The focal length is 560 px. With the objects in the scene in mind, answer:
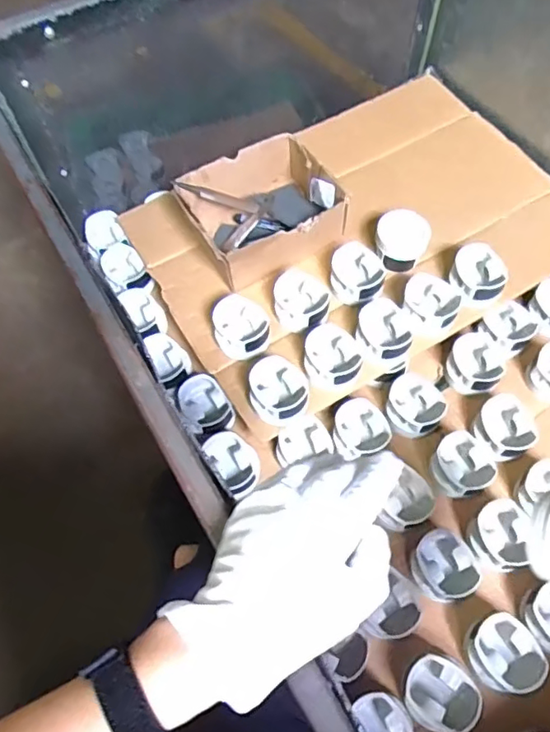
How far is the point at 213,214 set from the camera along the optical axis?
862 mm

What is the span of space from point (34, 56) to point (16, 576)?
0.88 meters

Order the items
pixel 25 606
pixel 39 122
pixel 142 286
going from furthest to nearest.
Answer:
pixel 25 606 > pixel 142 286 > pixel 39 122

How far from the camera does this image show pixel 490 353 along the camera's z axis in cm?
79.1

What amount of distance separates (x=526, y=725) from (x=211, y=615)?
1.669 feet

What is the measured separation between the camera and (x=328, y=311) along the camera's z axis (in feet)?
2.61

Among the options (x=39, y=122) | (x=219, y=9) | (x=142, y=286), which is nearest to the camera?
(x=39, y=122)

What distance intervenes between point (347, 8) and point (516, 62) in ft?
3.58

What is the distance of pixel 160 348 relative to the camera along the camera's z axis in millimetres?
811

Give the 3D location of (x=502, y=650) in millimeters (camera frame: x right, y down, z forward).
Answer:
(254, 317, 626)

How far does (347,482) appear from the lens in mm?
369

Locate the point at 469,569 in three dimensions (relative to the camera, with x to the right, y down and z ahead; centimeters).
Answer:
(22.6, 23.6, 65.2)

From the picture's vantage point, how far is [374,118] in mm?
953

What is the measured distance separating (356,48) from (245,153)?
4.036ft

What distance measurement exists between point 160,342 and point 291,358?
0.19 metres

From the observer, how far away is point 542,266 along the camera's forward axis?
0.84m

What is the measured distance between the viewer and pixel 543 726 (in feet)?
2.00

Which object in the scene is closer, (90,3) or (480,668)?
(480,668)

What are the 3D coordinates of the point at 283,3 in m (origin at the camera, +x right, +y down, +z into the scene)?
(0.026, -1.080, 1.674)

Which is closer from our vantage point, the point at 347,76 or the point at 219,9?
the point at 219,9

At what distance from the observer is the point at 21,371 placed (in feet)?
4.02

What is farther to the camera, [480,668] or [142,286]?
[142,286]

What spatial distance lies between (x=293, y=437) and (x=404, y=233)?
0.33 m
